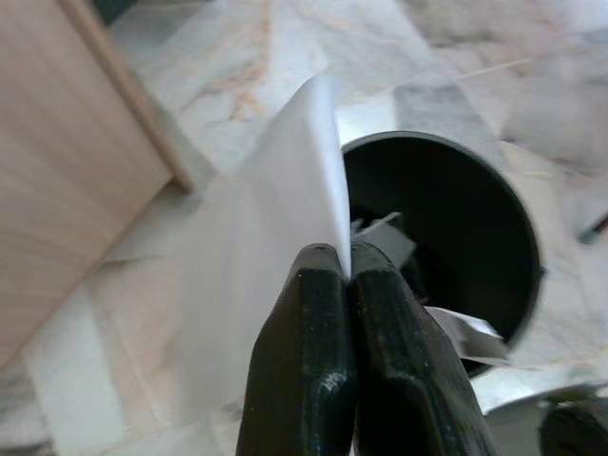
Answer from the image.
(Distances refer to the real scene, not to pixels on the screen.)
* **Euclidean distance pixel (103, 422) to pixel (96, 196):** 14.5 in.
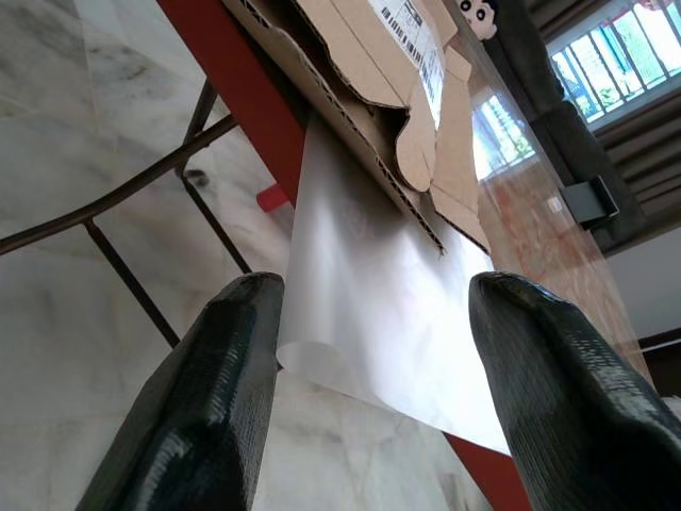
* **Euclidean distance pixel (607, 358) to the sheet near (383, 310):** 2.4 in.
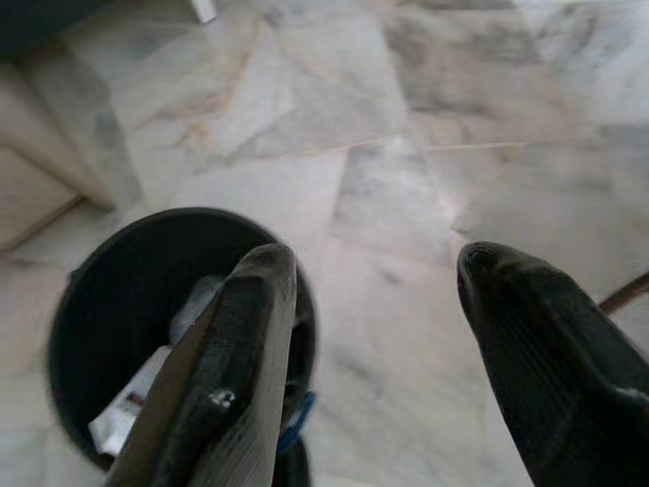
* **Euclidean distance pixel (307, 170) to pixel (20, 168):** 17.9 in.
